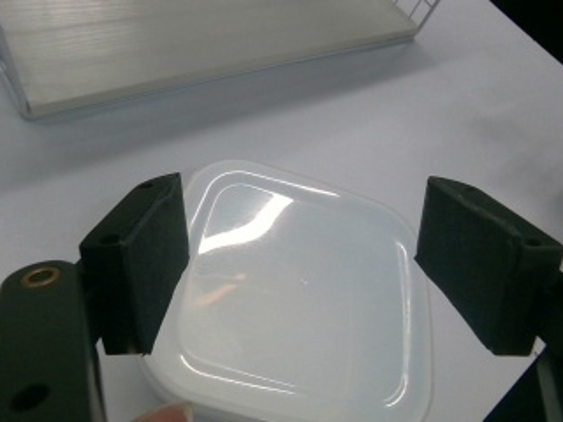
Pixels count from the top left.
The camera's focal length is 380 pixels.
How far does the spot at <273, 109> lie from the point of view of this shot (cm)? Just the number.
30.8
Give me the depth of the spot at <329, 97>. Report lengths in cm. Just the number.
33.8
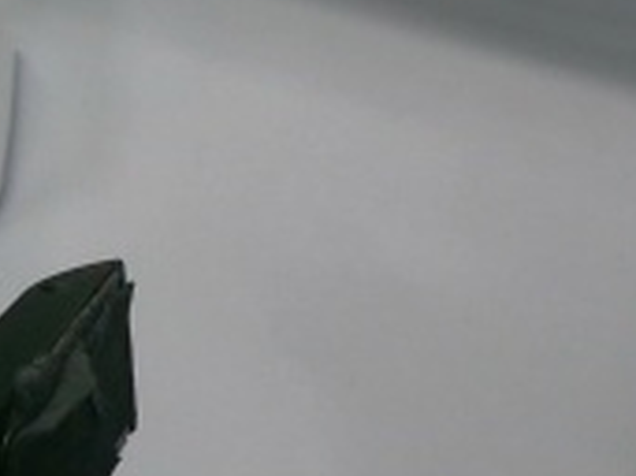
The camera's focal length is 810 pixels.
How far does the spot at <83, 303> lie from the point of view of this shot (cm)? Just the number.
8.9
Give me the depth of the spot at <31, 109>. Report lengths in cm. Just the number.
31.7
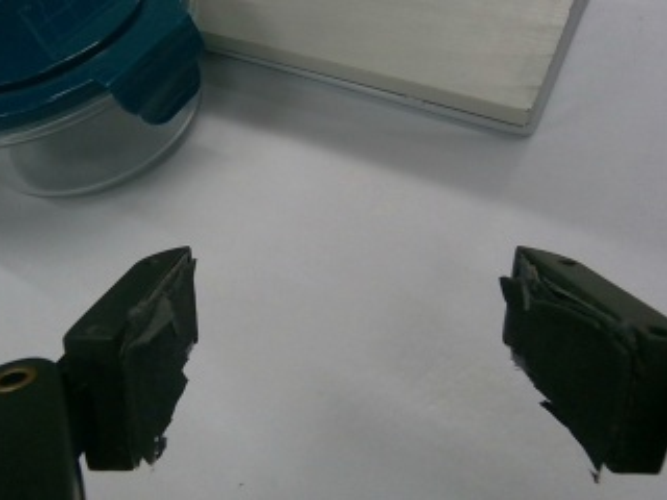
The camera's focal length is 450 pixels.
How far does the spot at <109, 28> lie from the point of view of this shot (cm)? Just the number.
18.3
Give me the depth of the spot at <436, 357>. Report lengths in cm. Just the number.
17.2
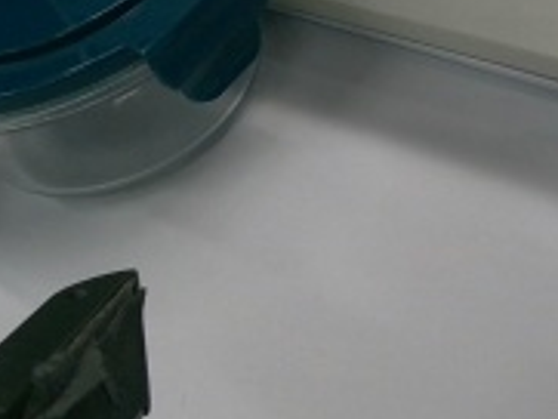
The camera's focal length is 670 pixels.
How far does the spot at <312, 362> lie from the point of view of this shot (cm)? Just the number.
20.2
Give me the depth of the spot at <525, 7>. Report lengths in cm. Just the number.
25.0
